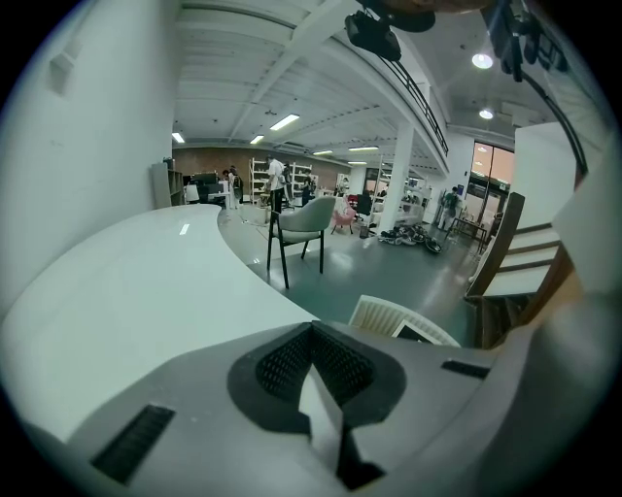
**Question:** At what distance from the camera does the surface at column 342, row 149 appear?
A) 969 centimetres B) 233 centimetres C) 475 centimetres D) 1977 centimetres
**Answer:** C

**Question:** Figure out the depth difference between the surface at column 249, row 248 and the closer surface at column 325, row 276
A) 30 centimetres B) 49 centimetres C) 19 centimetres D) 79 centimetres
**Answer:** D

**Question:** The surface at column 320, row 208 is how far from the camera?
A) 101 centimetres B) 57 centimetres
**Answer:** A

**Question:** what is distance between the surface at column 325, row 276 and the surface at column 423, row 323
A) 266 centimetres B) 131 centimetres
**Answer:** B

